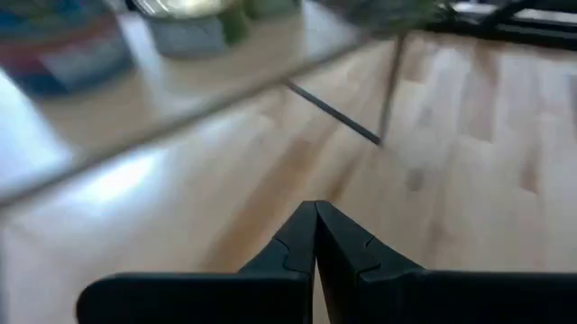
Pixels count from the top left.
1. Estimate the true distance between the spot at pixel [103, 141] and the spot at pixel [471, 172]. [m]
My estimate is 0.344 meters.
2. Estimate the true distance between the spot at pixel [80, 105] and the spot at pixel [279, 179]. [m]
My estimate is 0.195 meters.
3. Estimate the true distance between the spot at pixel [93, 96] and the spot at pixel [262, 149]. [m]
My estimate is 0.199 meters.
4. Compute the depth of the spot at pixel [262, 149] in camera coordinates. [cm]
About 36.2 centimeters from the camera.
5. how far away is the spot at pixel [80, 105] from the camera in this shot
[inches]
About 7.2 inches.
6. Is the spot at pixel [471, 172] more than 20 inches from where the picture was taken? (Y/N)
N
